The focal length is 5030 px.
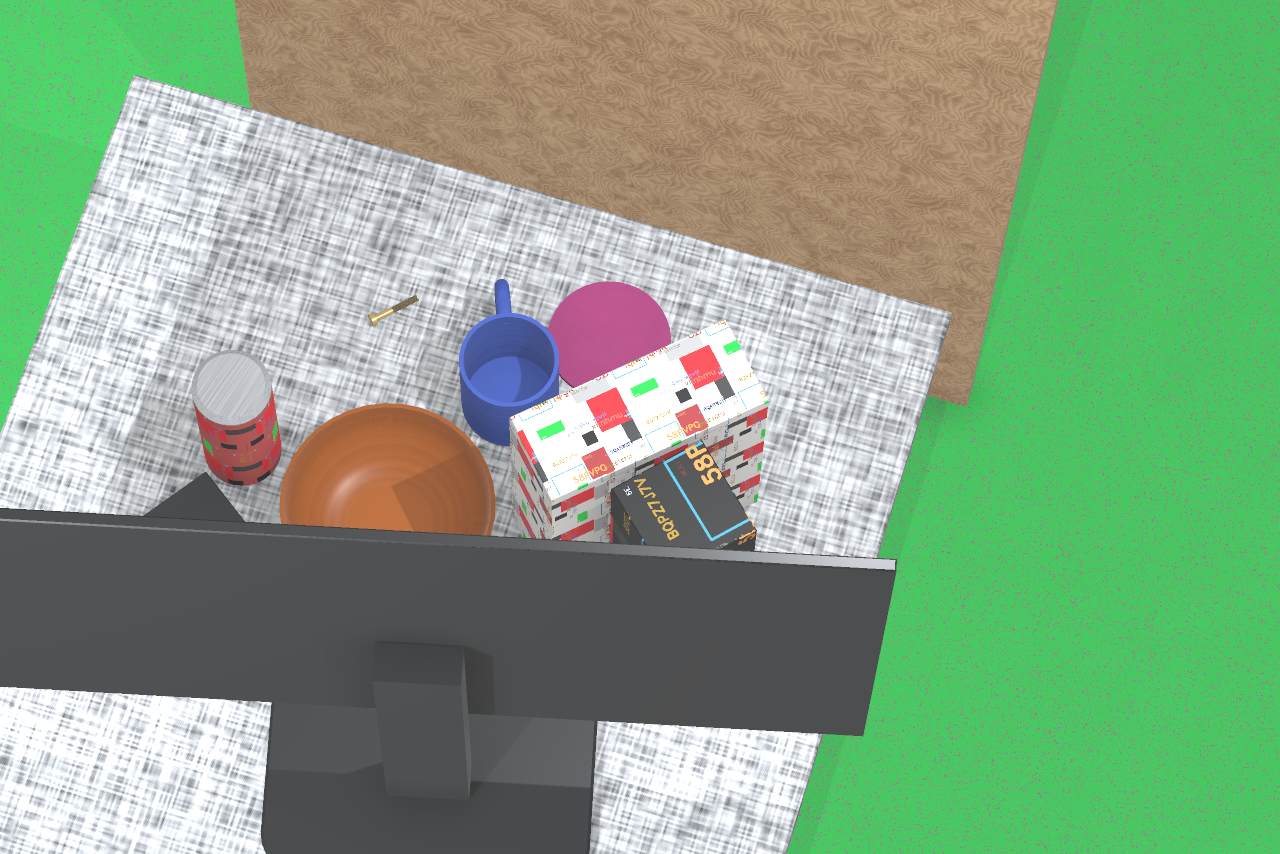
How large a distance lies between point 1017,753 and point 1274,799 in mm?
213

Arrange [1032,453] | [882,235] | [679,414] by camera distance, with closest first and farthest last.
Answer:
1. [679,414]
2. [882,235]
3. [1032,453]

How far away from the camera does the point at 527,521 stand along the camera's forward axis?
133.17 inches

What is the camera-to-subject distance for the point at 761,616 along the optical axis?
3032 mm

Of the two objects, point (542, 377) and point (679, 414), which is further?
point (542, 377)

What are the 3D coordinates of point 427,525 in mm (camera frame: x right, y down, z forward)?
(-145, 67, 3438)

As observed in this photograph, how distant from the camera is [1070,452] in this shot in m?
4.216

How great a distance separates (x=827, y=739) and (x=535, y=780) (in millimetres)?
790

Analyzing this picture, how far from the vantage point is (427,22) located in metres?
3.815

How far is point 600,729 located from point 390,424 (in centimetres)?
25.5

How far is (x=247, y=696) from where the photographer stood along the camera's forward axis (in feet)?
10.688

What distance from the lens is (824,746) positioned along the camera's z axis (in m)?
4.129

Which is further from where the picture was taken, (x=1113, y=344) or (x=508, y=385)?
(x=1113, y=344)

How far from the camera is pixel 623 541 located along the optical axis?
3297 millimetres

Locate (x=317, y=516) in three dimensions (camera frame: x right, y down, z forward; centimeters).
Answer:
(-22.0, 6.1, 343.3)

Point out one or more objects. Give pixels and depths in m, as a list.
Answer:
- can (237, 417): 3.325 m
- box (636, 433): 3.247 m

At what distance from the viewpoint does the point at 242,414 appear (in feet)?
10.910

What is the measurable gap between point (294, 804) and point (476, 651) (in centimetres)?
28.8
